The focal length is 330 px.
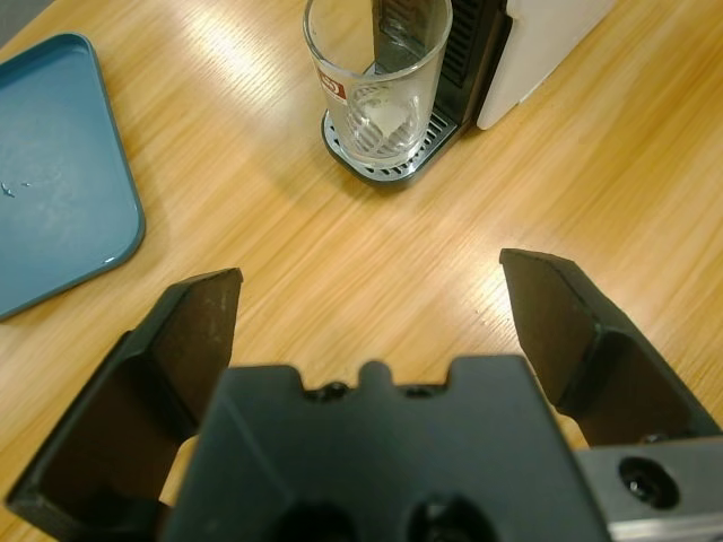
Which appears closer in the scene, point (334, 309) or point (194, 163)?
point (334, 309)

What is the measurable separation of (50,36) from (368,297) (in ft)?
1.328

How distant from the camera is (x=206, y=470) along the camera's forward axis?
0.044 m

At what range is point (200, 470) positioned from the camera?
44 millimetres

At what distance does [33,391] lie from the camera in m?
0.246

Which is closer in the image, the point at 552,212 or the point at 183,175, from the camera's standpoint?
the point at 552,212

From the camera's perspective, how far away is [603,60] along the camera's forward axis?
27.3 centimetres

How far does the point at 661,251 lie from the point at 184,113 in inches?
15.39

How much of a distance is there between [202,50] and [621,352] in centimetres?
37.6

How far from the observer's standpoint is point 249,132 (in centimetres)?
27.6

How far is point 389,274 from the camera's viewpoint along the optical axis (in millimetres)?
249

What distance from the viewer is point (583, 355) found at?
0.076 m

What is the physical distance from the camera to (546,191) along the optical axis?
0.836 ft

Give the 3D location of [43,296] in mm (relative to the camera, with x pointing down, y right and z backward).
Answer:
(3, -246, -249)

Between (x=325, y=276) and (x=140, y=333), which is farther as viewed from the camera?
(x=325, y=276)

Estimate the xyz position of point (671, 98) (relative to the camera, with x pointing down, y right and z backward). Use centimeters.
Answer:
(-15.8, 24.6, -26.4)

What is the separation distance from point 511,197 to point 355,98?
0.470 feet

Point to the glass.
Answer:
(376, 78)
